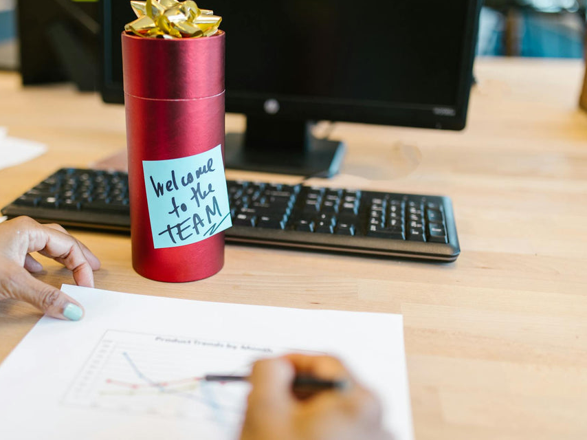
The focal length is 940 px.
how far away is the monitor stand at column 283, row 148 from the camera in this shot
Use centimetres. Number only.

116.3

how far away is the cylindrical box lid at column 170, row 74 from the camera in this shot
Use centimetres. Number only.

75.9

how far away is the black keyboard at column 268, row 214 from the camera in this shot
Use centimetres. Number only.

91.9

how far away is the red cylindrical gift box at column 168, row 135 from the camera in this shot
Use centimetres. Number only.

77.4

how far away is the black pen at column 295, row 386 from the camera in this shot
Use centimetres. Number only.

60.7

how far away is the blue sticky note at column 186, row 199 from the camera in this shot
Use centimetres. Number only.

78.6

